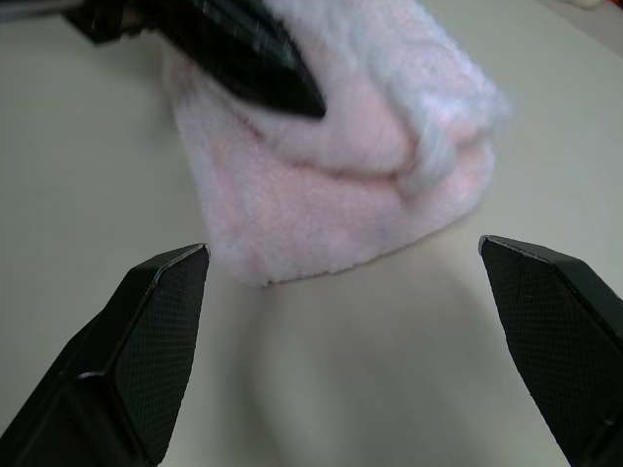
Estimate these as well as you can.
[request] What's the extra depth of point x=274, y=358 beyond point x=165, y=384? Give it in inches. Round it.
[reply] 2 inches
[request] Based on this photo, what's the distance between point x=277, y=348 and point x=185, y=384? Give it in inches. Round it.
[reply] 2 inches
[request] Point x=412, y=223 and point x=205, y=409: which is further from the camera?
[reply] Point x=412, y=223
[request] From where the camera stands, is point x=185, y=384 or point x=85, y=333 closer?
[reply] Point x=85, y=333
